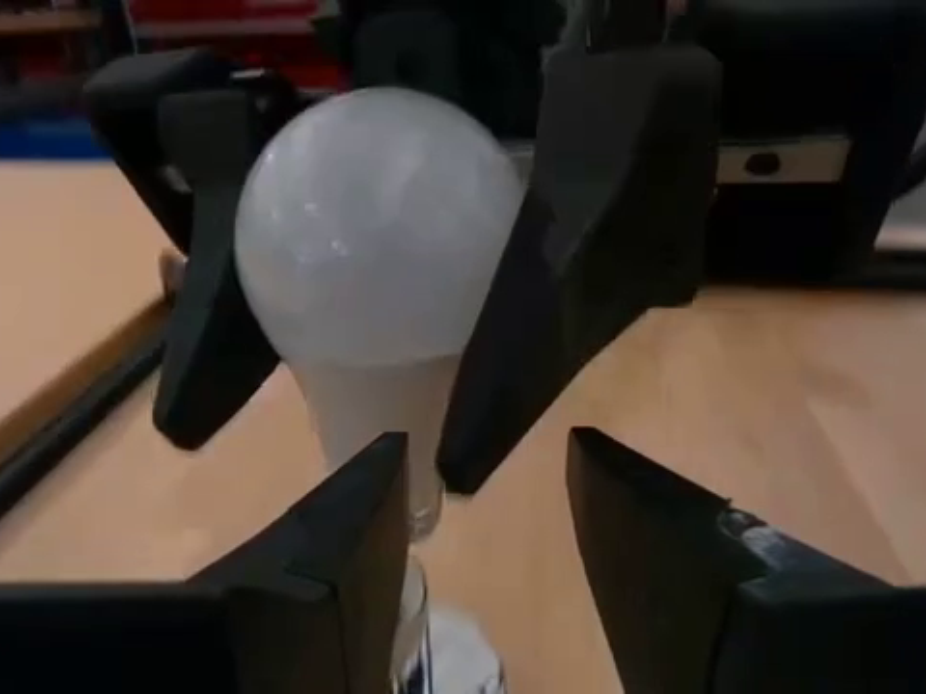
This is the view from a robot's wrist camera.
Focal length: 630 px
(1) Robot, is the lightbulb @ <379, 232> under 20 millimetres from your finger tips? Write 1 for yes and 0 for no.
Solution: 0
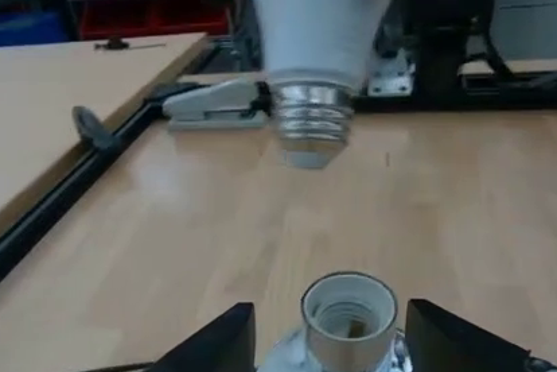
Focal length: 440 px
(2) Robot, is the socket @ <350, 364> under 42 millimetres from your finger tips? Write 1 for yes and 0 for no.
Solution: 0
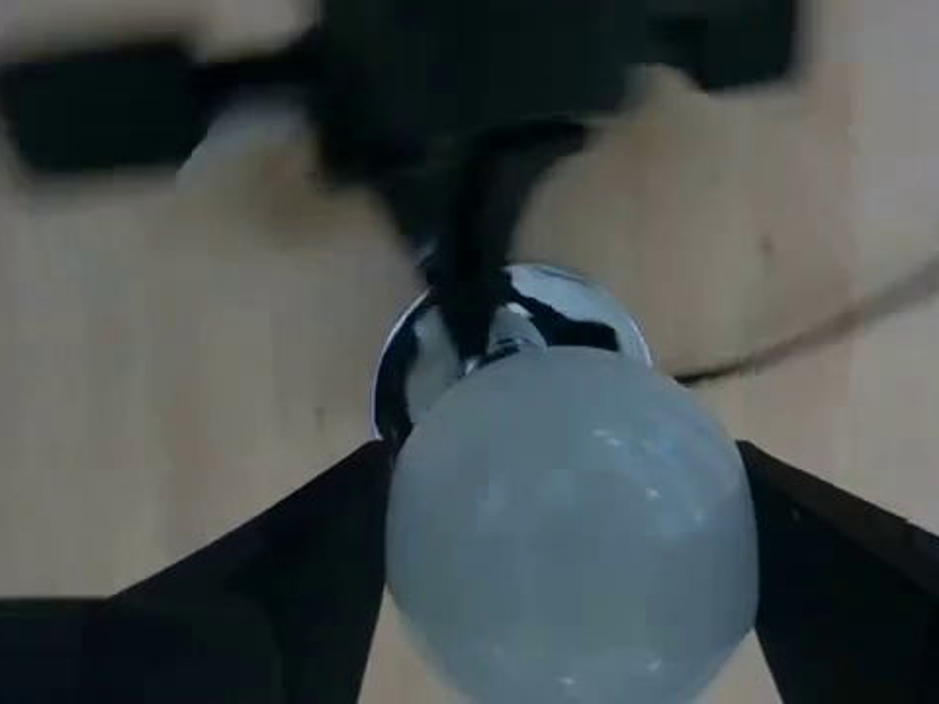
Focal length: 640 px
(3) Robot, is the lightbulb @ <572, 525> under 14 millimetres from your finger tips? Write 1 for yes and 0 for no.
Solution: 0
